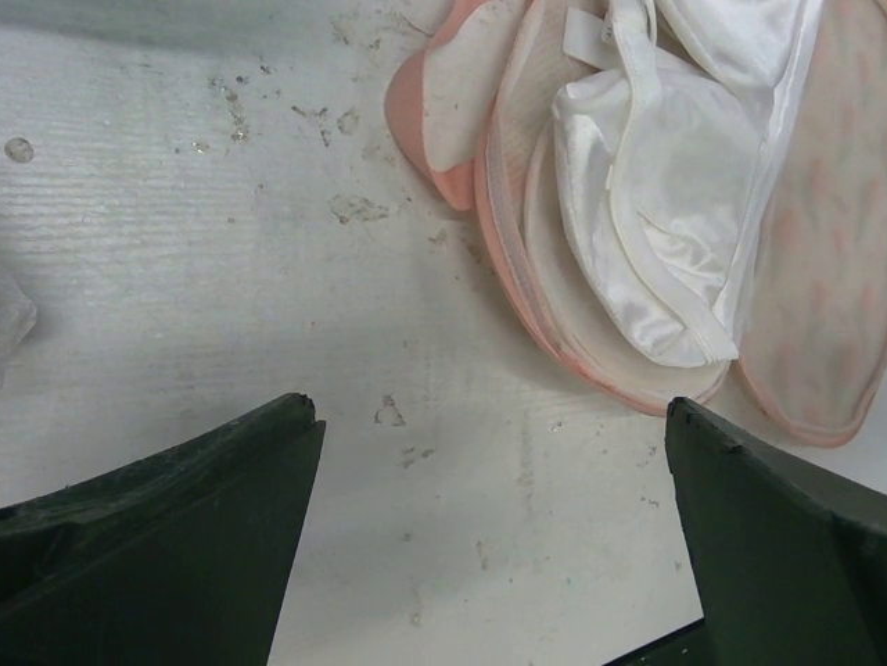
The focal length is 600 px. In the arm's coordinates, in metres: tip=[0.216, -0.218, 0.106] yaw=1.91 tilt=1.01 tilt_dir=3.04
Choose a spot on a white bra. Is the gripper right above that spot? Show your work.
White bra: at (674, 128)
Going straight down, the gripper lands at: (357, 380)
Error right in the picture ~ 0.124 m
Error up in the picture ~ 0.107 m
Picture right, in the arm's axes = (cos(yaw), sin(yaw)) = (cos(1.91), sin(1.91)) = (-0.333, 0.943)
Picture up, in the arm's axes = (-sin(yaw), cos(yaw)) = (-0.943, -0.333)
Move = error right * picture right + error up * picture up = 0.124 * (-0.333, 0.943) + 0.107 * (-0.943, -0.333) = (-0.142, 0.081) m
Goal = tip + move = (0.216, -0.218) + (-0.142, 0.081) = (0.074, -0.137) m
Length of the move = sqrt((-0.142)**2 + 0.081**2) = 0.163 m
Lined up (within 0.02 m)? 0.163 >= 0.02, so no
